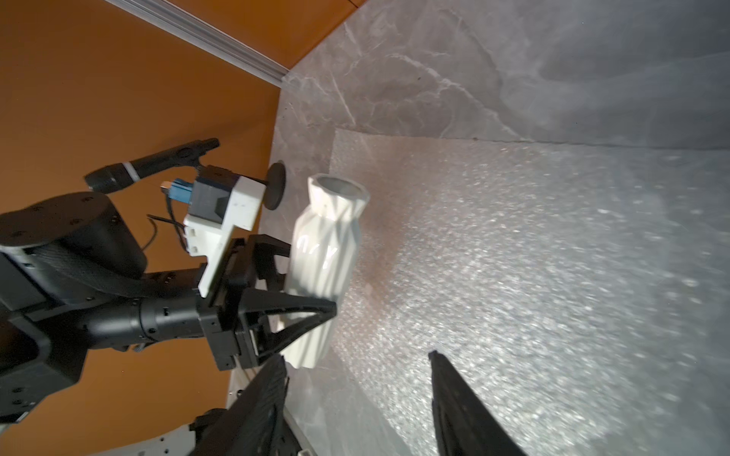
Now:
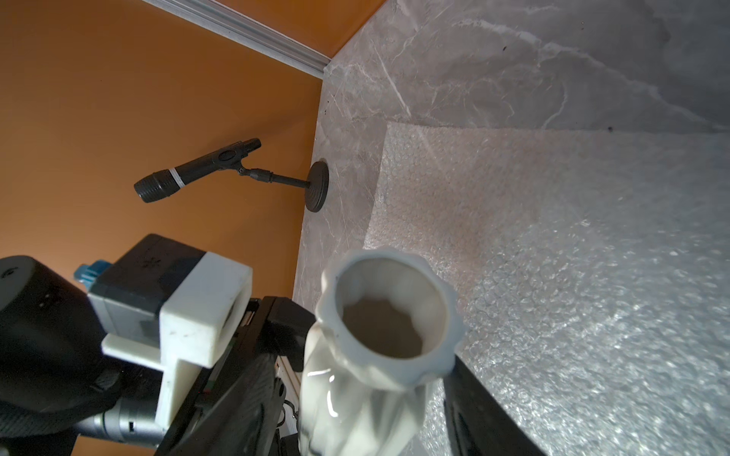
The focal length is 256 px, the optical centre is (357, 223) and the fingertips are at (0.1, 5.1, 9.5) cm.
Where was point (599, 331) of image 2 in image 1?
[467, 271]
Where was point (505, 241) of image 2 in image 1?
[417, 218]
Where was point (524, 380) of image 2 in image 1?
[427, 314]
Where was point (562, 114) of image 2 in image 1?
[450, 128]
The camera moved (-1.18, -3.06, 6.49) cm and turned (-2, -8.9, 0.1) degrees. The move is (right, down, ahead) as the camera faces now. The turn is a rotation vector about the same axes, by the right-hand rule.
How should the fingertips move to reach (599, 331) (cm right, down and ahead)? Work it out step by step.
In image 1: (467, 271)
Lens distortion: small
Corrected for the turn = (467, 271) rotated by (2, 8.9, -0.1) degrees = (517, 265)
Parallax in x = 517 - 599 = -82 px
Pixels from centre = 517 - 357 = 160 px
Depth = (focal length * move right - pixels from centre * move ahead) / parallax = (256 * (-1.18) - 160 * 6.49) / (-82) = (-302.08 - 1038.4) / (-82) = -1340.48 / (-82) = 16.3 cm
Right of the camera ~ 15.5 cm
Down from the camera ~ 6.4 cm
From the fingertips = (right, down, depth) - fingertips = (15.5, 6.4, 16.3) - (0.1, 5.1, 9.5) = (15.4, 1.3, 6.8) cm
Between the fingers? no
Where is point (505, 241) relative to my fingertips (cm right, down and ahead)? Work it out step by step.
In image 1: (417, 218)
Lens distortion: small
Corrected for the turn = (417, 218) rotated by (2, 8.9, -0.1) degrees = (461, 208)
Parallax in x = 461 - 505 = -44 px
Pixels from centre = 461 - 357 = 104 px
Depth = (focal length * move right - pixels from centre * move ahead) / parallax = (256 * (-1.18) - 104 * 6.49) / (-44) = (-302.08 - 674.96) / (-44) = -977.04 / (-44) = 22.2 cm
Right of the camera ~ 12.9 cm
Down from the camera ~ 1.4 cm
From the fingertips = (right, down, depth) - fingertips = (12.9, 1.4, 22.2) - (0.1, 5.1, 9.5) = (12.8, -3.7, 12.7) cm
Between the fingers? no
